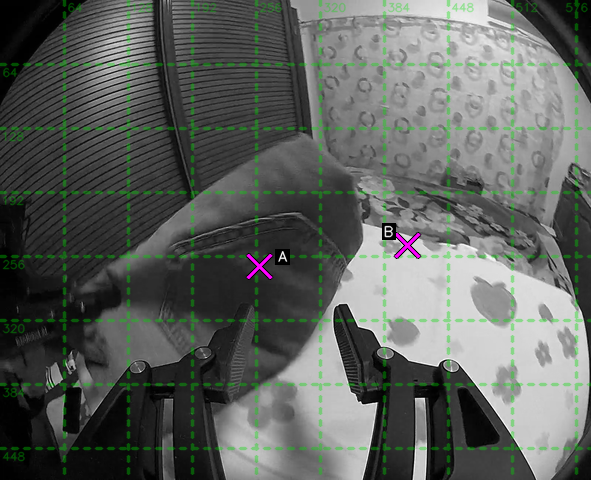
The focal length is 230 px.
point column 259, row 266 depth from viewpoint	152 millimetres
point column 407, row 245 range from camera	313 millimetres
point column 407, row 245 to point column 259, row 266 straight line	247 millimetres
